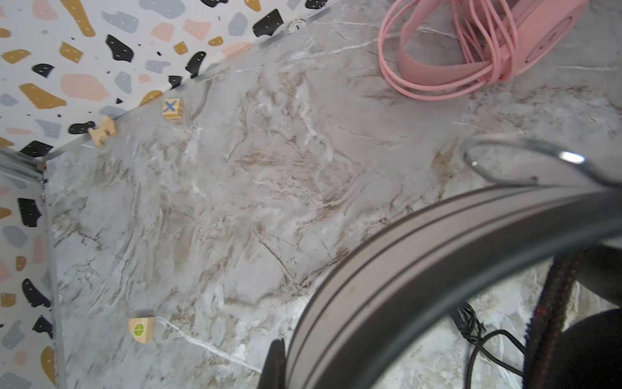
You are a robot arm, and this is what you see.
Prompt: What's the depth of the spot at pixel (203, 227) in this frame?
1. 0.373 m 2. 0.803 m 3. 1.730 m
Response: 1. 0.373 m

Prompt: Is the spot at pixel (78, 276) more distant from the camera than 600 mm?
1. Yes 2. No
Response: 2. No

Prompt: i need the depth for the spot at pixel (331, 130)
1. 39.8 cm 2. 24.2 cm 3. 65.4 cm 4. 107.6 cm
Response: 1. 39.8 cm

